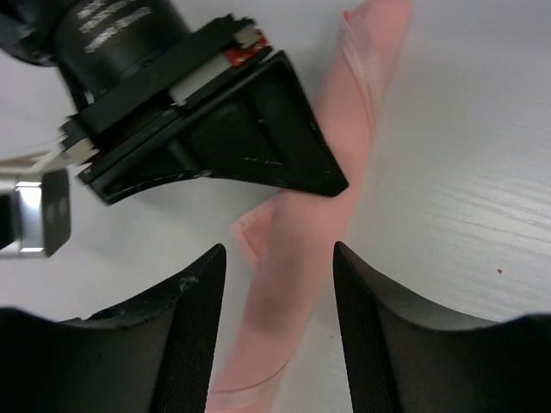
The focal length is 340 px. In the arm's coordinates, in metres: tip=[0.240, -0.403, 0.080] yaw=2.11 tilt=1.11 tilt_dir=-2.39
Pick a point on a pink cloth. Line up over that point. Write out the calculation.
Pink cloth: at (287, 236)
Where the gripper would land: (308, 254)
Gap right in the picture ≈ -0.010 m
Gap up in the picture ≈ 0.011 m
Picture right, in the arm's axes = (cos(yaw), sin(yaw)) = (cos(2.11), sin(2.11)) = (-0.513, 0.858)
Picture up, in the arm's axes = (-sin(yaw), cos(yaw)) = (-0.858, -0.513)
Move = gap right * picture right + gap up * picture up = -0.010 * (-0.513, 0.858) + 0.011 * (-0.858, -0.513) = (-0.004, -0.014) m
Goal = tip + move = (0.240, -0.403) + (-0.004, -0.014) = (0.236, -0.417) m
Length of the move = sqrt((-0.004)^2 + (-0.014)^2) = 0.015 m
Already lined up (within 0.02 m)? 0.015 < 0.02, so yes
